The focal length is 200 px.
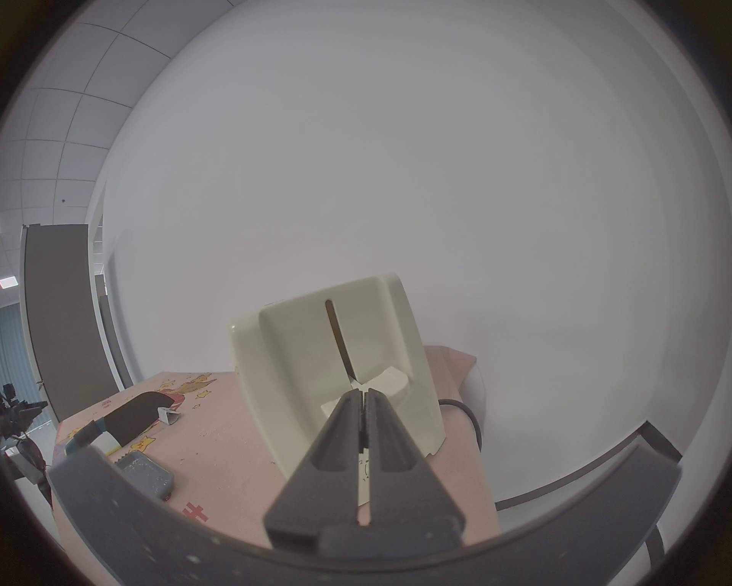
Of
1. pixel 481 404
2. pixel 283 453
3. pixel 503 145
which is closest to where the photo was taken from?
pixel 283 453

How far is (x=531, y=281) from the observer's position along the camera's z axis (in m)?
0.298

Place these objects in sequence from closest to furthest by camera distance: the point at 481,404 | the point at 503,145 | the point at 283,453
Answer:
the point at 283,453, the point at 503,145, the point at 481,404

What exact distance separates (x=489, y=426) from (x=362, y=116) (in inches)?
28.69

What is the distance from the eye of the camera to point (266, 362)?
0.089m

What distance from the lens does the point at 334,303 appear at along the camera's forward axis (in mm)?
113

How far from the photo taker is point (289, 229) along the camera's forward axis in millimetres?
396

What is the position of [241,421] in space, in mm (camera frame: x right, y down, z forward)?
(-194, 202, 245)

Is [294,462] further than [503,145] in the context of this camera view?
No

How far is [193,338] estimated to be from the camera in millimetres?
522

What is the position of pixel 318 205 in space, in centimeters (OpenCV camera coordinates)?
(-9.5, -17.7, 37.6)

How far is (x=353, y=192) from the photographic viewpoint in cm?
35.7

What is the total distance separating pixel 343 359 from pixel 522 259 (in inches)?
14.33

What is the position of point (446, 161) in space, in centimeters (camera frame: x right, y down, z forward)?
(15.0, -24.2, 30.8)

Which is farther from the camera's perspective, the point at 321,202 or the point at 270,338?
the point at 321,202

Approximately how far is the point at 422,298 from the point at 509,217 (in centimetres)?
21.9

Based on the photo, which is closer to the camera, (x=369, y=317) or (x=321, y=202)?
(x=369, y=317)

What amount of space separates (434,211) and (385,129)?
7.84 inches

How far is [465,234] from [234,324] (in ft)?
1.168

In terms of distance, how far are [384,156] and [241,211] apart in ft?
1.177

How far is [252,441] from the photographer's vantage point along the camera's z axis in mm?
198

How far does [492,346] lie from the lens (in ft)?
1.108

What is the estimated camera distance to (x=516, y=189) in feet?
0.926
